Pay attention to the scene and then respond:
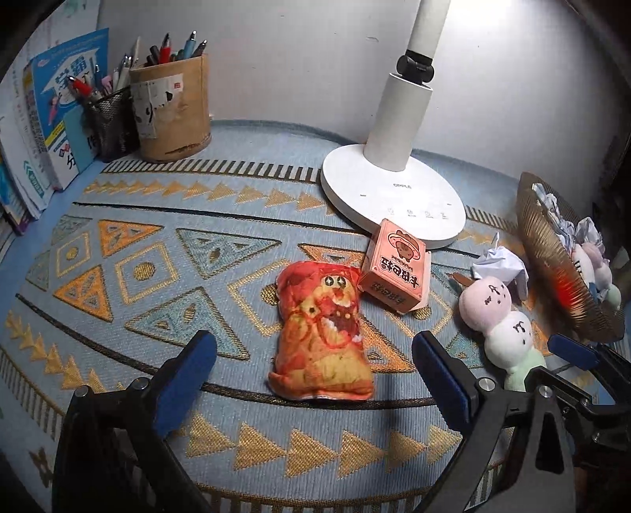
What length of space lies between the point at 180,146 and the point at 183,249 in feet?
0.482

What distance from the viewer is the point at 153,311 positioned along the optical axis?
0.132 m

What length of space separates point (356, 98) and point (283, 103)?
0.093 metres

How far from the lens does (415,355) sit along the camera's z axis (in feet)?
0.352

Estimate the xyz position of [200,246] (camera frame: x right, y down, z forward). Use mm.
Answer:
(-84, -13, 168)

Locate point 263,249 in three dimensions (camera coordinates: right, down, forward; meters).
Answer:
(-0.036, -0.011, 0.175)

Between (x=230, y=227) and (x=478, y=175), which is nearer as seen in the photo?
(x=230, y=227)

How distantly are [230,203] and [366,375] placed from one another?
6.80 inches

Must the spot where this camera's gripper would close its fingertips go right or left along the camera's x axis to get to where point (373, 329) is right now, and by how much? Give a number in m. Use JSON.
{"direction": "right", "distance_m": 0.039}

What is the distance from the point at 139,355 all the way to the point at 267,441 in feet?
0.300

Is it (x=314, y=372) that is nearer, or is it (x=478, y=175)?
(x=314, y=372)

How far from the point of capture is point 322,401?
0.118 metres

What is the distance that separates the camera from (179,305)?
0.455 feet

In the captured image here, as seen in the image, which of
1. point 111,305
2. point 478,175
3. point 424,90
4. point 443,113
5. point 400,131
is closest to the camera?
point 111,305

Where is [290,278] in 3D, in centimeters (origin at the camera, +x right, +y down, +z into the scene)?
(-1.4, 0.8, 14.4)

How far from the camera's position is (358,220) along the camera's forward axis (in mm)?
192

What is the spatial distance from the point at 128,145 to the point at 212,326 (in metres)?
0.301

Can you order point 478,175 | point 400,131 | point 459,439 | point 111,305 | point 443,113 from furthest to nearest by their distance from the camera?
point 478,175 → point 443,113 → point 400,131 → point 111,305 → point 459,439

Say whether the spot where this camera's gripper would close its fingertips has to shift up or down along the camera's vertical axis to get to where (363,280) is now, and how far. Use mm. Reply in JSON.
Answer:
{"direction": "up", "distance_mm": 24}

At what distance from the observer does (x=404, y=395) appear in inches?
4.85

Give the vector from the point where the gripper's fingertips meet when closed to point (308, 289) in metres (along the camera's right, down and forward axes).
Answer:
(-0.002, -0.020, 0.004)

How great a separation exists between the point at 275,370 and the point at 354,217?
0.432ft

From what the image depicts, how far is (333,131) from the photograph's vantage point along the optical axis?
0.288 metres

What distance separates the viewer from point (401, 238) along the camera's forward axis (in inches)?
6.67

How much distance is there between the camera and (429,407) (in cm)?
11.9

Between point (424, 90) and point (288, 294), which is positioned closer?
point (288, 294)

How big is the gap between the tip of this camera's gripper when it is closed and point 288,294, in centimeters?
2.3
